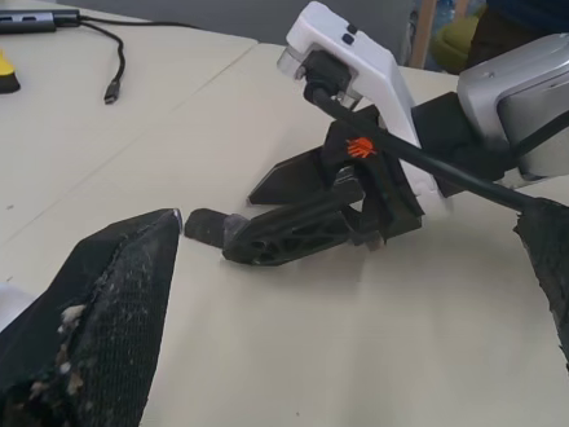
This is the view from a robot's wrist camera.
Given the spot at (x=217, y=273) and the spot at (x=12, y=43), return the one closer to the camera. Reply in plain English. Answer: The spot at (x=217, y=273) is the nearer one.
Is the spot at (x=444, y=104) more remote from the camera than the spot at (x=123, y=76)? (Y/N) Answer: N
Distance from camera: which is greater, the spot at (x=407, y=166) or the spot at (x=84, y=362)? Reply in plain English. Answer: The spot at (x=407, y=166), I'd say.
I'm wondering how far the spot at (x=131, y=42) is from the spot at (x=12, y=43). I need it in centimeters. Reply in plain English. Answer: approx 11.7cm
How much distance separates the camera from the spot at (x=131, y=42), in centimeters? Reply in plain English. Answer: About 54.2cm from the camera.
